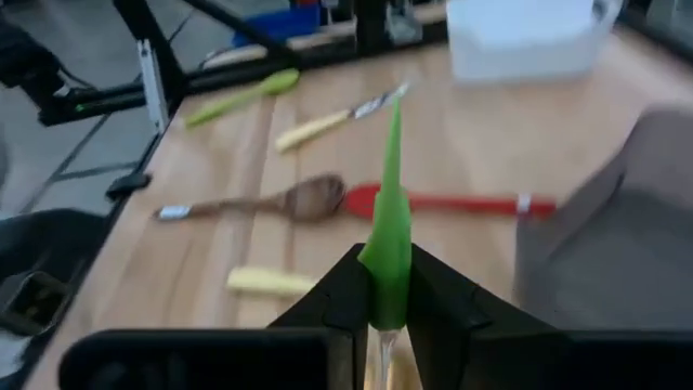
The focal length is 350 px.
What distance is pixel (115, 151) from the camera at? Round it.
231 centimetres
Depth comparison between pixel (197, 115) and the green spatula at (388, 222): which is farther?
Pixel (197, 115)
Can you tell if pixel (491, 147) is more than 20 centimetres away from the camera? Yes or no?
Yes
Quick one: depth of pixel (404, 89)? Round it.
51 centimetres
